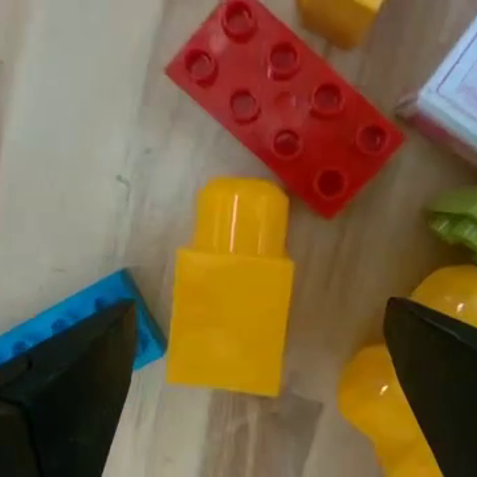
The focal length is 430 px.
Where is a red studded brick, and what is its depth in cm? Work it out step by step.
Location: (286, 102)
Endpoints: (200, 26), (368, 181)
Apparent size = sqrt((368 - 200)^2 + (181 - 26)^2) = 229 px
Actual size ≈ 6.3 cm
Depth = focal length * actual size / apparent size = 430 * 6.3 / 229 = 11.8 cm
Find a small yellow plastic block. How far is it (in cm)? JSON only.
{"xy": [232, 292], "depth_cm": 11.3}
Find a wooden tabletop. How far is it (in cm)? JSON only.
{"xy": [41, 199], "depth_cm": 14.7}
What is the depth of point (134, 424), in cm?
15.5
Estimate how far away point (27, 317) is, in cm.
15.3
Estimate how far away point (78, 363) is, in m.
0.072
